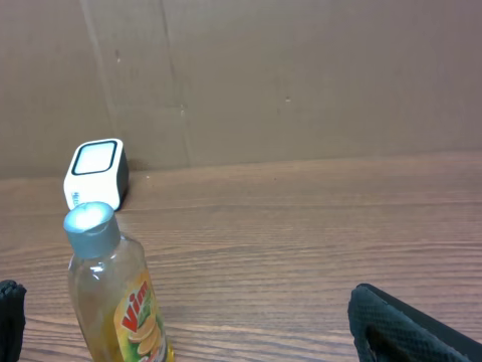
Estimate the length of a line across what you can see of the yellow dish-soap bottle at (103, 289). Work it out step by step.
Physical size ≈ 5.4 cm
Edges: (71, 299), (149, 276)
Apparent size = √((149 − 71)² + (299 − 276)²) = 81 px
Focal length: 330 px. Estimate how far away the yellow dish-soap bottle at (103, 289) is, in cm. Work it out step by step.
Distance from the camera = focal length × physical size / apparent size = 330 × 5.4 / 81 = 22.0 cm
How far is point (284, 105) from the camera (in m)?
0.571
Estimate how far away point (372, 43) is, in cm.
50.1
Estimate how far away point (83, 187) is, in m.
0.519
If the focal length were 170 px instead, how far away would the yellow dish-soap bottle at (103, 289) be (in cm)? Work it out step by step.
Distance from the camera = focal length × physical size / apparent size = 170 × 5.4 / 81 = 11.3 cm
